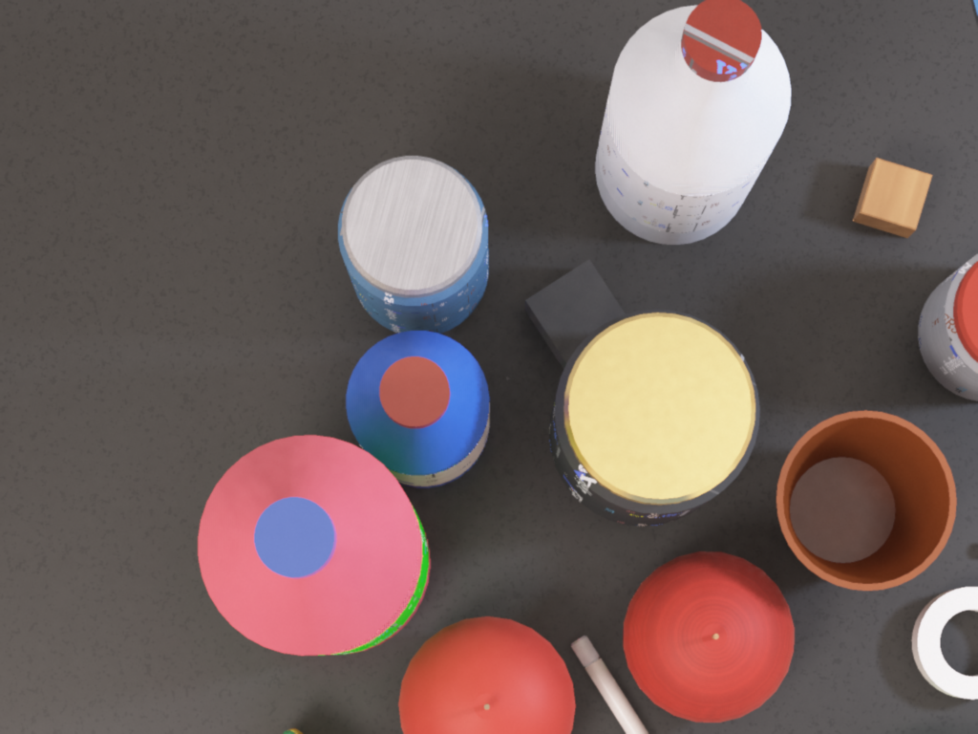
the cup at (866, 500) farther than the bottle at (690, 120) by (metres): 0.21
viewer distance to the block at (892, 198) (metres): 1.36
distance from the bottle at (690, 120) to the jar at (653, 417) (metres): 0.14
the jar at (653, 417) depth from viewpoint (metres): 1.22
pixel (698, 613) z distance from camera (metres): 1.29
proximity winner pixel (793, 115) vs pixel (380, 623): pixel (380, 623)
